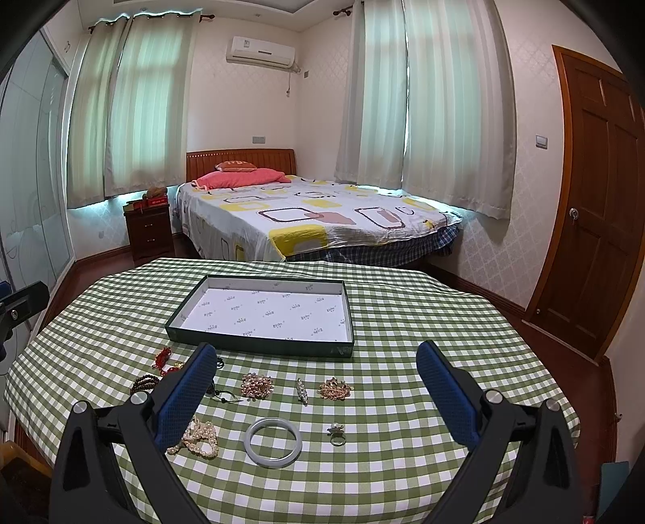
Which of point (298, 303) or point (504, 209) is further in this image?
point (504, 209)

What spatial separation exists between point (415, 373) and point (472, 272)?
1.558 metres

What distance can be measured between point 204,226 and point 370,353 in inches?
49.13

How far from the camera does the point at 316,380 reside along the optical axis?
1.120ft

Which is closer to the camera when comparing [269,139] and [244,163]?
[244,163]

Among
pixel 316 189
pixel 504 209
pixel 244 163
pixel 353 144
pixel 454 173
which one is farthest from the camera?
pixel 244 163

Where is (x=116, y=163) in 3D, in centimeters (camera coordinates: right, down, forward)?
(-186.9, -107.6, 157.6)

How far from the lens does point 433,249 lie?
141.5 centimetres

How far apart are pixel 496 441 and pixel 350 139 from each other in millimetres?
2389

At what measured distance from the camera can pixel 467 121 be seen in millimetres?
1181

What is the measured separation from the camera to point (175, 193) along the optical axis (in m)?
2.141

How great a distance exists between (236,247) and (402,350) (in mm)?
762

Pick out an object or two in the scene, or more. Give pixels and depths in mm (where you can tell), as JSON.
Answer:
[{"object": "pale jade bangle", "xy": [274, 442]}, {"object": "silver clip", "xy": [301, 390], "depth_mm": 314}, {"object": "wooden door", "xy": [597, 202]}, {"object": "gold brooch", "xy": [335, 390], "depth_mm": 319}, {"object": "shallow dark green box", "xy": [258, 345], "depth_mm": 374}, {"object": "pearl strand", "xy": [198, 439]}]

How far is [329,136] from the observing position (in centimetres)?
233.5

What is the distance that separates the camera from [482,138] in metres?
1.140

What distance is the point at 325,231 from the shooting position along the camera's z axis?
0.853 metres

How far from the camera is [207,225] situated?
4.190 ft

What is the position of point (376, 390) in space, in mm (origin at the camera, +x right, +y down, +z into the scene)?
(89, 164, 324)
